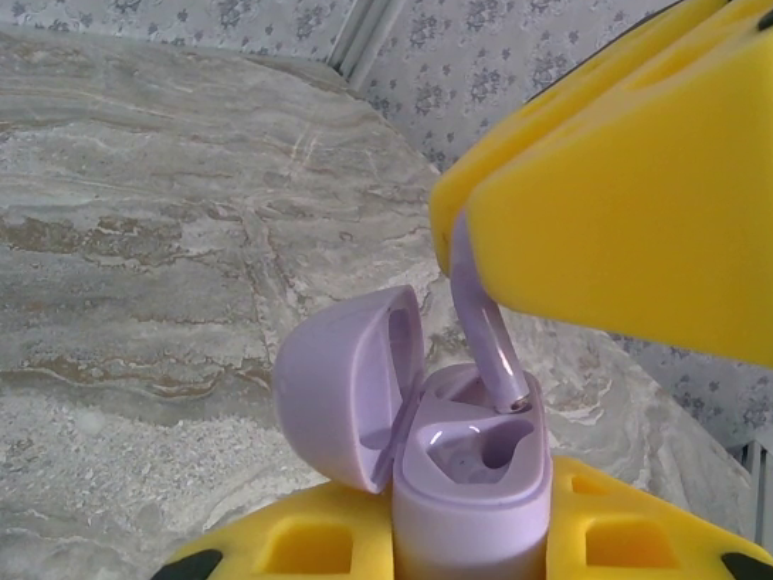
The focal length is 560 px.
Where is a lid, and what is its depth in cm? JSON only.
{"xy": [348, 369], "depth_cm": 6.3}
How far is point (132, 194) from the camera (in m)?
0.38
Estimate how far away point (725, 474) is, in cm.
56.5
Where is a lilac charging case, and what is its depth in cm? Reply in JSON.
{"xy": [363, 416], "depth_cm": 6.5}
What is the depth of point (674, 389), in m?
0.69
